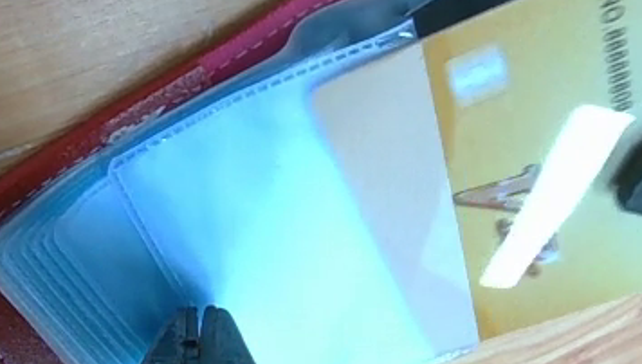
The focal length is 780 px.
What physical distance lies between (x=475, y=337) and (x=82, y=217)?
9.4cm

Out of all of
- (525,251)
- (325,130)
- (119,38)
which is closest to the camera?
(119,38)

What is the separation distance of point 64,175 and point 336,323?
0.067 metres

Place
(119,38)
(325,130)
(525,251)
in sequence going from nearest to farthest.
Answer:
(119,38)
(325,130)
(525,251)

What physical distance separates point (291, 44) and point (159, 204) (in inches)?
1.34

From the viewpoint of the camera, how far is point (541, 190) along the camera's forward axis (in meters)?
0.154

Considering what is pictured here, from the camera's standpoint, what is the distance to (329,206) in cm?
14.3

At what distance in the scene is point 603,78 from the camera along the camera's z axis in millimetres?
148

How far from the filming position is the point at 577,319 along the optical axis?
0.802 ft

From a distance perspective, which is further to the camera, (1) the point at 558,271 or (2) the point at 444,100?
(1) the point at 558,271

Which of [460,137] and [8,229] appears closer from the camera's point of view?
[8,229]

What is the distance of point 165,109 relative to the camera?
0.123 metres

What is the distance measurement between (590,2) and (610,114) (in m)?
0.020

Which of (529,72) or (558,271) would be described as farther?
(558,271)

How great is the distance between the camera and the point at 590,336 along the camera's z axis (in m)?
0.256

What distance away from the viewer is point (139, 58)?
0.389 ft

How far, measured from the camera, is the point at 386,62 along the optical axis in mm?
135

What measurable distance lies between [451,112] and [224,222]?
0.044 m

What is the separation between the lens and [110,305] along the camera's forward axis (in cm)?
13.3

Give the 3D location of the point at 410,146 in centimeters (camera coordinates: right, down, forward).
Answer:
(1.5, -0.6, 14.3)

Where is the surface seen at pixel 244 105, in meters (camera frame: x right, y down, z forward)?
(-0.013, -0.012, 0.127)

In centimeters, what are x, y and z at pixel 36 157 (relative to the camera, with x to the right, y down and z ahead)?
(-4.4, -0.4, 11.7)
